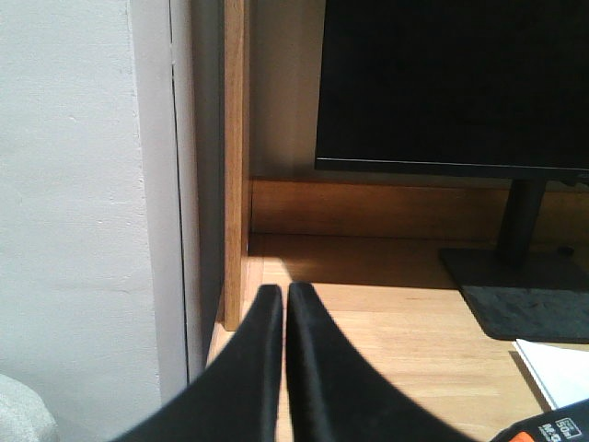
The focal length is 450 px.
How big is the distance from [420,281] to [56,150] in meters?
0.415

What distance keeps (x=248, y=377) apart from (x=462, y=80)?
0.403 metres

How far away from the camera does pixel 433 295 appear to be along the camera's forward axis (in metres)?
0.526

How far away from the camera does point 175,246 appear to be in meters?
0.414

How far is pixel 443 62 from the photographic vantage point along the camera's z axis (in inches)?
16.10

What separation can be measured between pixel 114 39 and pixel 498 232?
555mm

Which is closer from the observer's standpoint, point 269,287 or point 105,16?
point 269,287

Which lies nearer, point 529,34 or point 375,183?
point 529,34

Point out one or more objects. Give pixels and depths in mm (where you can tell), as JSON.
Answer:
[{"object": "paper", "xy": [557, 369], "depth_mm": 399}, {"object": "stapler", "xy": [553, 429]}]

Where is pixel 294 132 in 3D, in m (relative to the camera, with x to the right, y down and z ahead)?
(0.017, -0.098, 0.631)

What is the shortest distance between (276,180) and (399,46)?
272mm

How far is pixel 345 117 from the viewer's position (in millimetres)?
428

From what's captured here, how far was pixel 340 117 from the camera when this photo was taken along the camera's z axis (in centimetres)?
42.8

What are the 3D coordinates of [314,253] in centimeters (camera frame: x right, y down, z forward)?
(4.2, 6.7, 60.3)

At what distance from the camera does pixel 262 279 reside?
54.0cm

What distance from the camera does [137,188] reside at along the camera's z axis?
0.370 m

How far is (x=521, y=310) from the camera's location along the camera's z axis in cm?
49.2

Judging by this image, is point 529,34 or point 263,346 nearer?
point 263,346
